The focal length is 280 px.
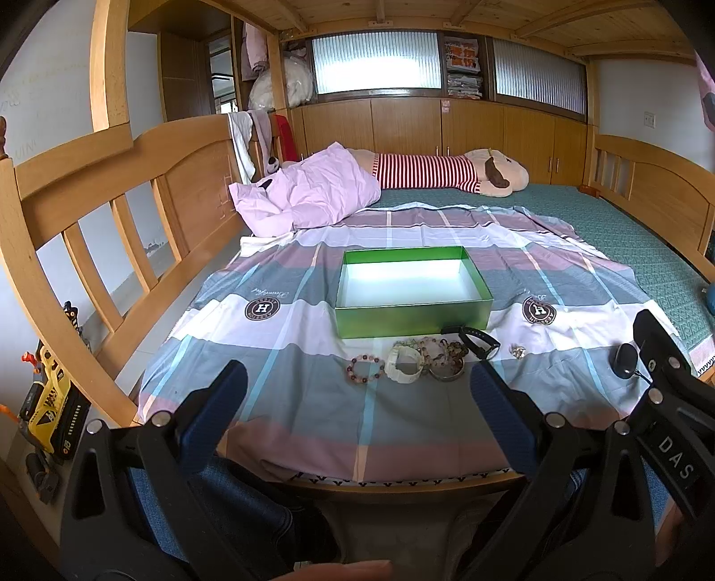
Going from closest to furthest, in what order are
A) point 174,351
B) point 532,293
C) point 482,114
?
point 174,351, point 532,293, point 482,114

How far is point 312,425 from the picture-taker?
34.3 centimetres

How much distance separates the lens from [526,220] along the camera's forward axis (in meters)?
0.855

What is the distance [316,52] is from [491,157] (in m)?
1.122

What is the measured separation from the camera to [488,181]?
1.115 metres

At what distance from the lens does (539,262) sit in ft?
2.060

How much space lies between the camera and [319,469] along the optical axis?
288 millimetres

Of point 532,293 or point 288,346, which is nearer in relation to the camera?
point 288,346

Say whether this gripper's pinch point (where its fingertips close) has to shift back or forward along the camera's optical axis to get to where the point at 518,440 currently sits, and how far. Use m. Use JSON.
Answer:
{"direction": "back", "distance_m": 0.064}

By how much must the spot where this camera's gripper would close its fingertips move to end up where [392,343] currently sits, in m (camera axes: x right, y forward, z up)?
(0.061, 0.334, -0.068)

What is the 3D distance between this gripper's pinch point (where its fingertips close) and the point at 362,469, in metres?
0.250

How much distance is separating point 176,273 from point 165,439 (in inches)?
26.05

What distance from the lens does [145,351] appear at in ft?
1.576

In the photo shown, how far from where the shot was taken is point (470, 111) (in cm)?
120.5

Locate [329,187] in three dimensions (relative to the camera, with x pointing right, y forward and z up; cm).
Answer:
(-10.1, 93.0, 34.2)

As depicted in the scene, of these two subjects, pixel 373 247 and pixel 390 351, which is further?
pixel 373 247

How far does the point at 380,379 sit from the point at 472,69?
1842 mm

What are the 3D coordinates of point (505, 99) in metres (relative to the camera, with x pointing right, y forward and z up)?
(0.860, 1.158, 1.069)

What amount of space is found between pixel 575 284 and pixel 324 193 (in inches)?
32.47

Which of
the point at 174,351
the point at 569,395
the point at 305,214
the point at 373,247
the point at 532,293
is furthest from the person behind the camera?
the point at 305,214

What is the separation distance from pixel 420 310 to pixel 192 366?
429mm

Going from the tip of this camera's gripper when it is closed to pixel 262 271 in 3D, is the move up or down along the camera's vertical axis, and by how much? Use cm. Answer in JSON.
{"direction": "up", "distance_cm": 6.5}

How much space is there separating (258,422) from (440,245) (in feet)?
2.093

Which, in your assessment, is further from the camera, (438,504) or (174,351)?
(174,351)

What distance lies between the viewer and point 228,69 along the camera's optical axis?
2258 millimetres

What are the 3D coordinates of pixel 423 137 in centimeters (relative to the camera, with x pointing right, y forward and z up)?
(36.0, 132.5, 79.9)

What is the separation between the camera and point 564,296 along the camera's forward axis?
0.504 meters
